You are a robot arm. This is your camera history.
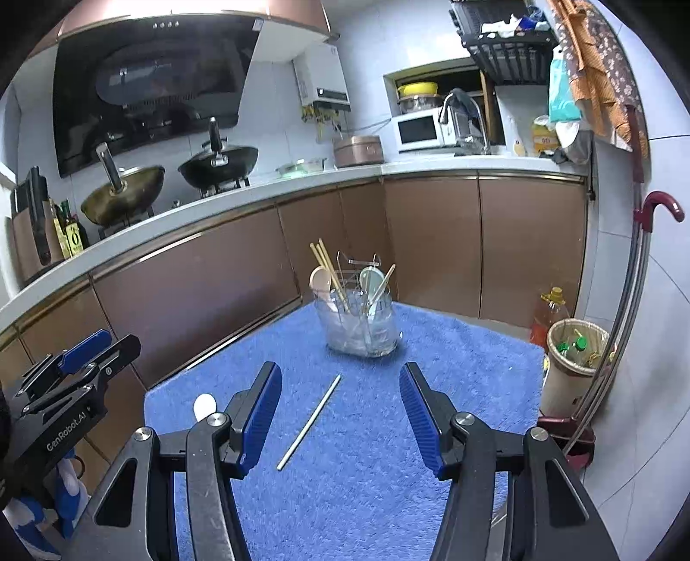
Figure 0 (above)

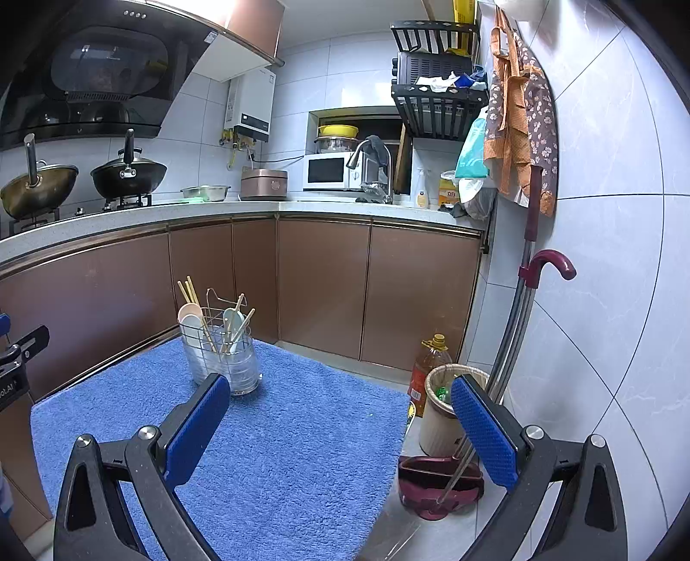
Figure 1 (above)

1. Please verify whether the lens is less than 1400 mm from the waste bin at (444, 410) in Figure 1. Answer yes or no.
Yes
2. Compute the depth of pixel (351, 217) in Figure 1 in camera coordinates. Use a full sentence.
Relative to the camera, pixel (351, 217) in Figure 1 sits at a depth of 1050 mm.
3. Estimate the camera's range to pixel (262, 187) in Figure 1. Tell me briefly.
Pixel (262, 187) in Figure 1 is at a depth of 1408 mm.
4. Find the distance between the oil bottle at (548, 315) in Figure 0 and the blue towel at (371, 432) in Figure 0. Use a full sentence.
The blue towel at (371, 432) in Figure 0 lies at a distance from the oil bottle at (548, 315) in Figure 0 of about 825 mm.
